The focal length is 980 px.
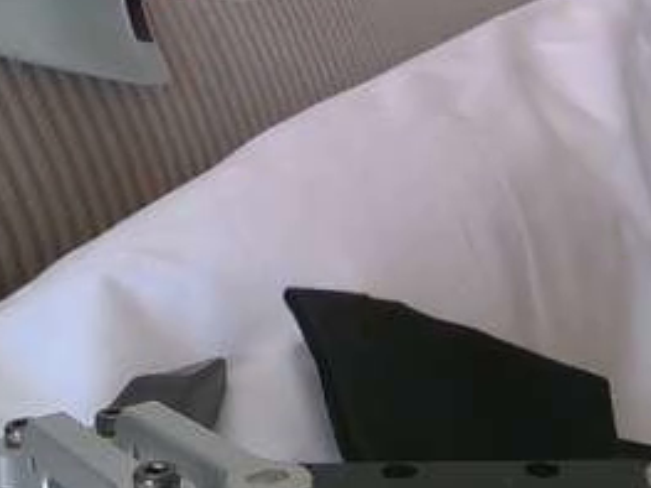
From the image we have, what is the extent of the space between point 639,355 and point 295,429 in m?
0.188

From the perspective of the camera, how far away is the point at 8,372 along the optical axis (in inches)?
8.24

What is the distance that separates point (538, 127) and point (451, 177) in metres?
0.095

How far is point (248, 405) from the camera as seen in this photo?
0.207 metres

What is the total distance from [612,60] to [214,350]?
1.228 feet

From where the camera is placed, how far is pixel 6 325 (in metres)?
0.230

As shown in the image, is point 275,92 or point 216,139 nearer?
point 216,139

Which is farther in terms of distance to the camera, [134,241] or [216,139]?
[216,139]

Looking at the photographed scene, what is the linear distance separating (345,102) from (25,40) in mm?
143

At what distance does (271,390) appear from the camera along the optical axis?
0.691ft

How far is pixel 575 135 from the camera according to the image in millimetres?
422

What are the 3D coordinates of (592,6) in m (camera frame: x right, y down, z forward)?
(0.181, -0.161, 0.638)

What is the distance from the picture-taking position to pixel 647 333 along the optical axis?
364mm

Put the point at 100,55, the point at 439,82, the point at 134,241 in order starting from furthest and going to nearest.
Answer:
1. the point at 100,55
2. the point at 439,82
3. the point at 134,241

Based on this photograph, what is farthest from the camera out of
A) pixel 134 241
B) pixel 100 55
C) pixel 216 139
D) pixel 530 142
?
pixel 216 139

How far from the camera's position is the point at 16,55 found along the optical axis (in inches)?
15.99

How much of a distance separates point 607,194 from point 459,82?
78 mm

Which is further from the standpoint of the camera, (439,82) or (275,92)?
(275,92)

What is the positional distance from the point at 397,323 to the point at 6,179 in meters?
0.214

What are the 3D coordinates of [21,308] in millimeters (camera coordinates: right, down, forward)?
(-71, 15, 236)

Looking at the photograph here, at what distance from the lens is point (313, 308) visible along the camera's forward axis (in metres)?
0.228

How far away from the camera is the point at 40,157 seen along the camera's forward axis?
41.1cm

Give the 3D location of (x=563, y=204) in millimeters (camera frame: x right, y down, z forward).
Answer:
(86, -14, 348)
